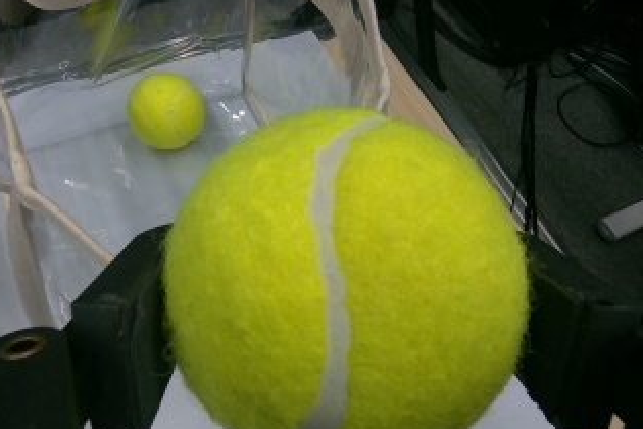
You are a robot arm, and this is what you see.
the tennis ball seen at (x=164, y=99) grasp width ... 6 cm
